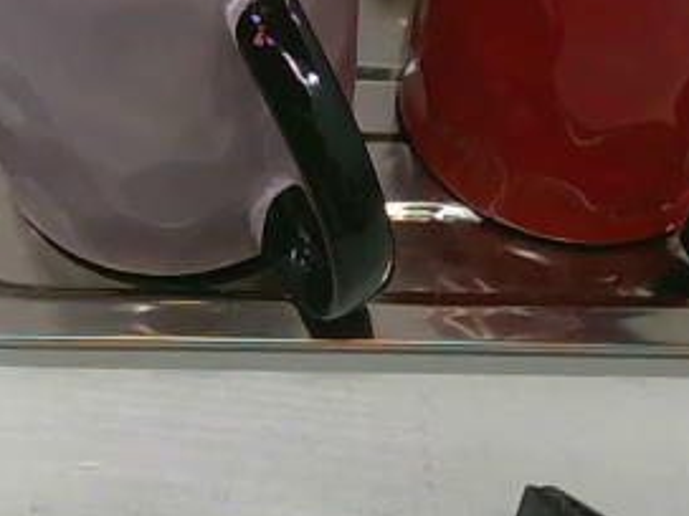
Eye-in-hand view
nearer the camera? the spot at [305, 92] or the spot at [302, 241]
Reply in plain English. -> The spot at [305, 92], it seems.
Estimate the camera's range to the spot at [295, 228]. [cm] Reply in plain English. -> The depth is 21 cm.
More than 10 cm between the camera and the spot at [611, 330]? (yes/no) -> Yes.
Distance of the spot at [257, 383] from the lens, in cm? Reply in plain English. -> Somewhere near 22 cm.
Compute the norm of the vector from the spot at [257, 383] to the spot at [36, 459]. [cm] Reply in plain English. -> Roughly 5 cm in a straight line.
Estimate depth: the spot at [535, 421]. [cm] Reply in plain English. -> Somewhere near 22 cm.
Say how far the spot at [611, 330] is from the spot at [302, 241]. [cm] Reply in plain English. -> My estimate is 8 cm.
